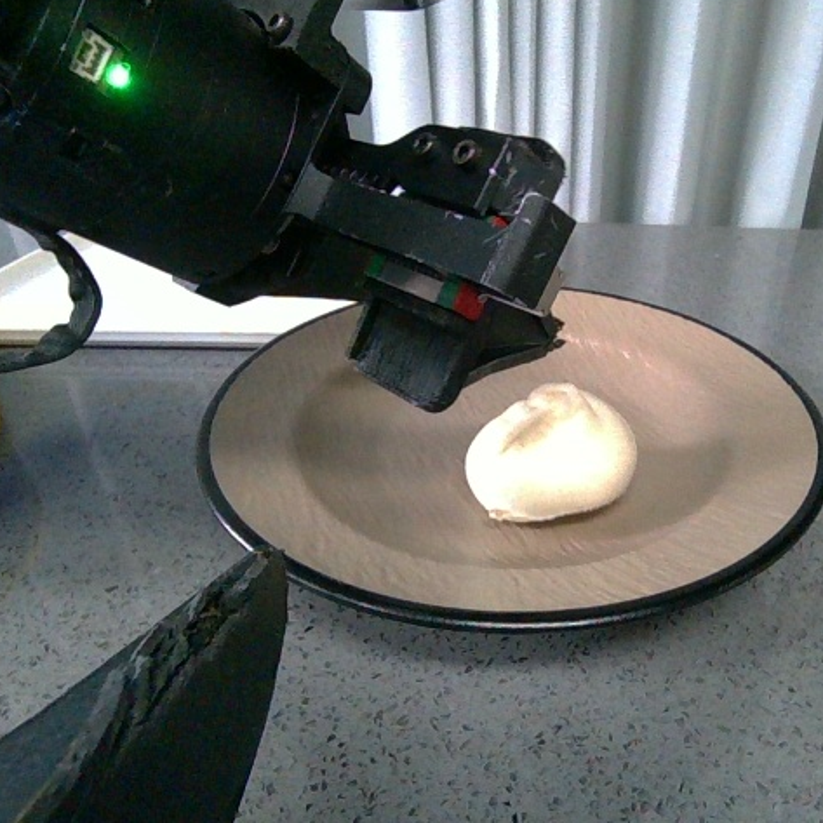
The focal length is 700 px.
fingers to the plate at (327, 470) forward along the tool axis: 13.8 centimetres.
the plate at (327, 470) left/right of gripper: Left.
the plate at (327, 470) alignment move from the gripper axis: 7.2 centimetres to the left, 7.9 centimetres down.
